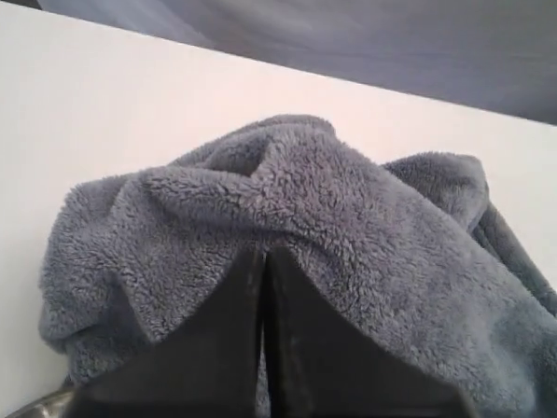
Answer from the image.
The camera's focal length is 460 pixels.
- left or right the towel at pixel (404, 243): right
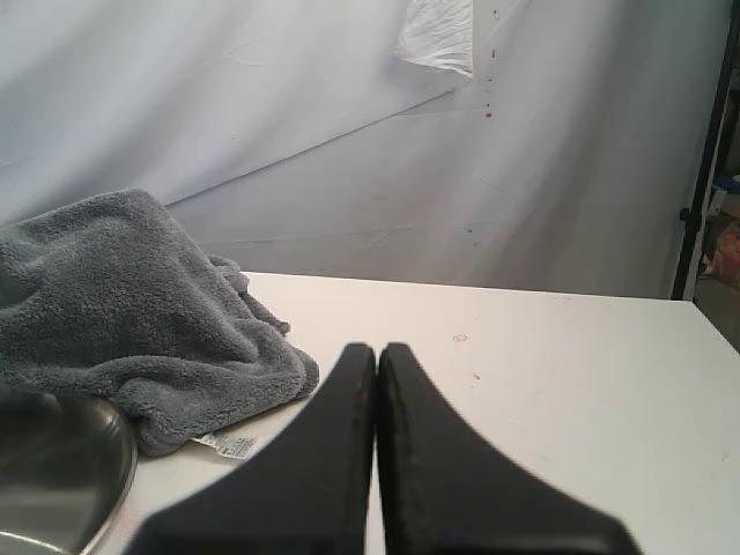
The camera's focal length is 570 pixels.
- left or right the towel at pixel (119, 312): left
